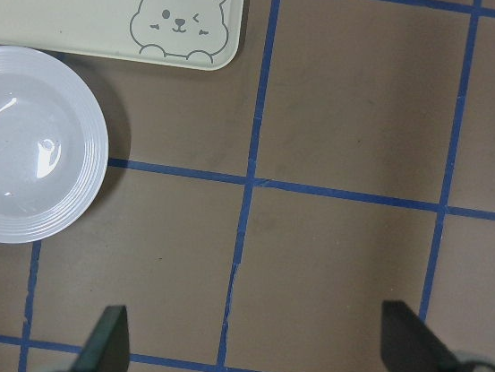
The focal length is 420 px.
Q: Imagine wiping the image blank with a sideways stroke beginning at the right border. Does the tray at (164, 5) vanish ahead of the centre point?
A: no
Q: Should a centred tool travel away from or towards the left side of the frame to grab the tray at (164, 5)?
A: towards
Q: Sorting detections by x descending, would the round plate at (21, 135) come after or before an object sitting exactly at the image centre?
A: after
